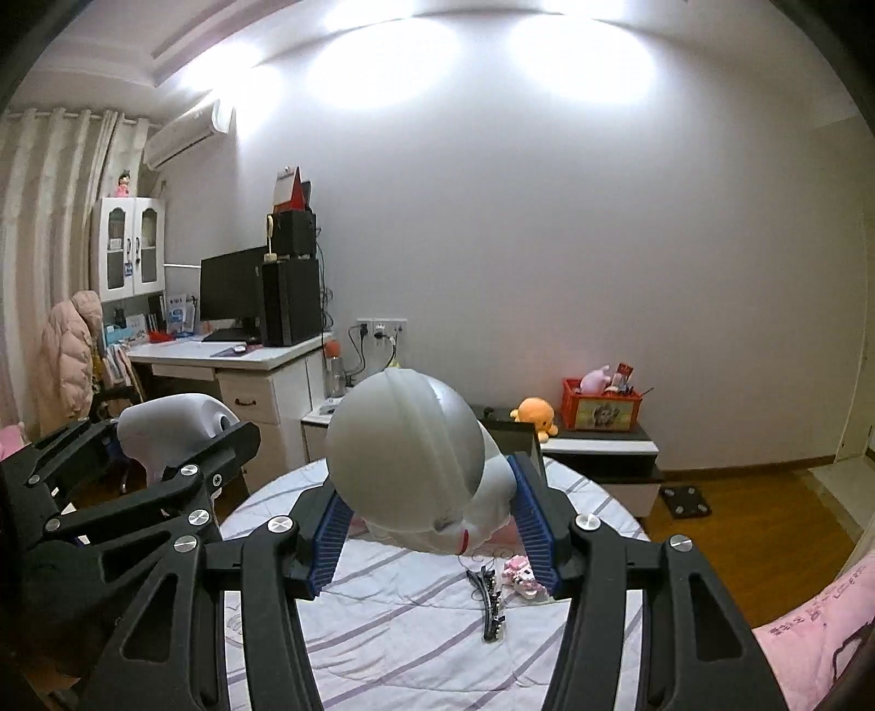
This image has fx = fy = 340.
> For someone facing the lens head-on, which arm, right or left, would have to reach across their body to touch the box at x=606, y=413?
right
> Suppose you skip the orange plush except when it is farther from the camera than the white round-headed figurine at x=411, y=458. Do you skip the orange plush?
no
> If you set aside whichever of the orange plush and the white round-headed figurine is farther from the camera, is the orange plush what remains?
no
